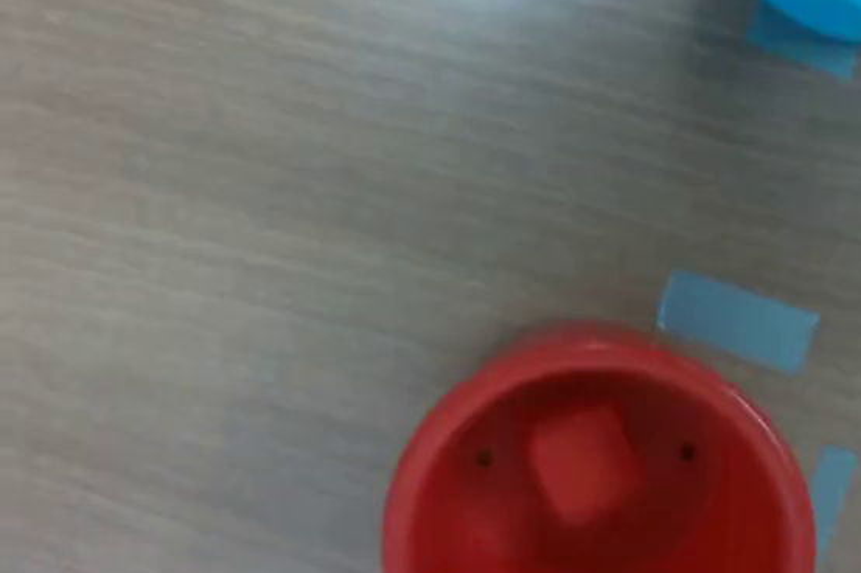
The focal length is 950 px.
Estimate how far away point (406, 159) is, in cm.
27.4
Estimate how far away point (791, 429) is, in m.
0.279
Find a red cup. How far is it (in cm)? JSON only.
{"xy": [467, 531], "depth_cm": 27.0}
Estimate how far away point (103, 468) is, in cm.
29.3
